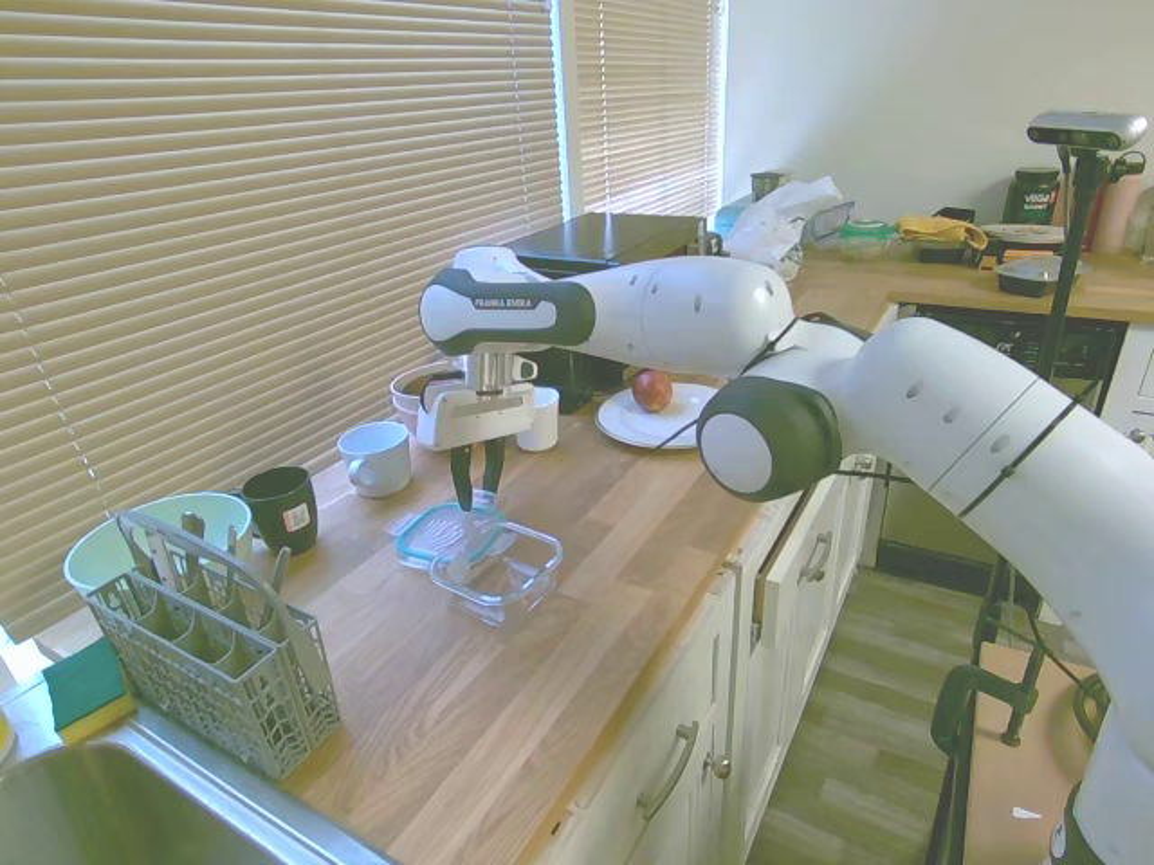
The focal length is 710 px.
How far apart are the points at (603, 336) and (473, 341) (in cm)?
16.4
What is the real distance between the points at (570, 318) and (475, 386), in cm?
29.0
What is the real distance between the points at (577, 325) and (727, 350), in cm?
14.5
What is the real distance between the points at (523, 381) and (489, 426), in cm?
8.1
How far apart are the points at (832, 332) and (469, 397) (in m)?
0.472
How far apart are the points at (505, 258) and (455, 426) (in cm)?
22.1
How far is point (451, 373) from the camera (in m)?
0.909
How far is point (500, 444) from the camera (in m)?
0.997
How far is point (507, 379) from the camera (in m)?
0.937
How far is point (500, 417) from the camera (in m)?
0.976
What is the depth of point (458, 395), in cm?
90.6
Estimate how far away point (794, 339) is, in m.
0.600
